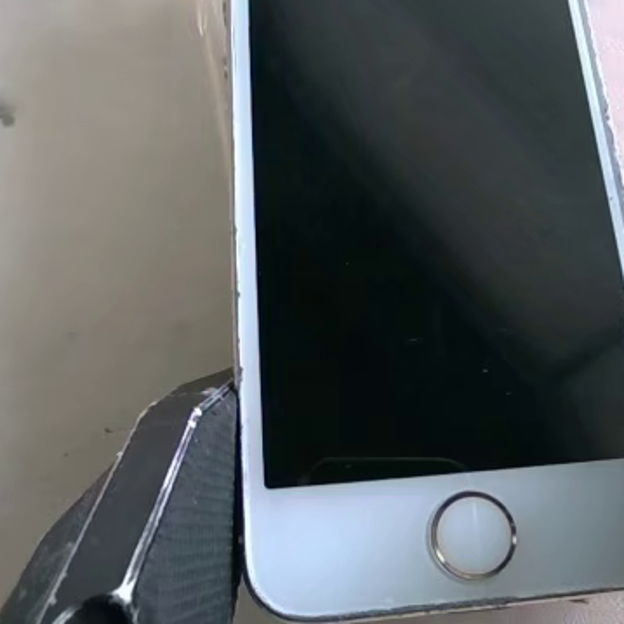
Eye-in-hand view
[request] To protect a centred gripper from the white smartphone, on which side should a bumper pad go, left or right?
[reply] right
[request] If you convert top-origin pixel y to y-up coordinates using y' = height - y, which has the smaller y', the round home button at (473,536) or the white smartphone?
[reply] the round home button
[request] Which half of the photo would a careless crop have to discard to lose the white smartphone, left or right?
[reply] right
